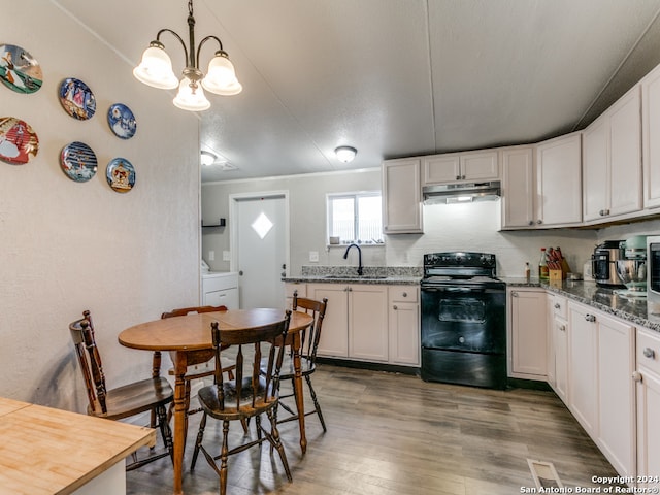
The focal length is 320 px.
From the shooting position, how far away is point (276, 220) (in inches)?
173

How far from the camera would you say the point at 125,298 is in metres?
2.02

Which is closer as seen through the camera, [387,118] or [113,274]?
[113,274]

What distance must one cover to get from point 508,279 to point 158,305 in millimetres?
3132

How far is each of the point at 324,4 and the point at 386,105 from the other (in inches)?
39.5

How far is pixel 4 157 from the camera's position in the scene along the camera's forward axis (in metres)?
1.45

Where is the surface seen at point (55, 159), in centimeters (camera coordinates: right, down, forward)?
(-144, -46, 167)

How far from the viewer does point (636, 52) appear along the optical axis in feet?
5.71

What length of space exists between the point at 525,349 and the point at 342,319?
65.6 inches

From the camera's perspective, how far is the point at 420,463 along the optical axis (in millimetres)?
1793

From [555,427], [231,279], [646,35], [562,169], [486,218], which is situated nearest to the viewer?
[646,35]

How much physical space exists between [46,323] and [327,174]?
315 cm

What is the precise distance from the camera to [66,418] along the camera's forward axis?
2.83 feet

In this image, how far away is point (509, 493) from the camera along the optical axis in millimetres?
1557

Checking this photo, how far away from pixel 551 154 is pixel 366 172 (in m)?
1.88

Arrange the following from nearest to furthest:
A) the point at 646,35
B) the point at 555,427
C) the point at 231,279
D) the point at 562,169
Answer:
the point at 646,35 → the point at 555,427 → the point at 562,169 → the point at 231,279

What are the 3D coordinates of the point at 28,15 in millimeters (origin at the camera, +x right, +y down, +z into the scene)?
(-1472, -1130, 1547)

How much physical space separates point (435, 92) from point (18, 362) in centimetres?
286

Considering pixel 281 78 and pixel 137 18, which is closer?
pixel 137 18

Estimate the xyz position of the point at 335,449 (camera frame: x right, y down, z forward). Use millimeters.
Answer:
(35, 1226, 1929)

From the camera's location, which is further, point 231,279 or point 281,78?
point 231,279

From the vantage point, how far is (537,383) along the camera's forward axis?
2736 mm

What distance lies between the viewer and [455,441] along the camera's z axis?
1.99m
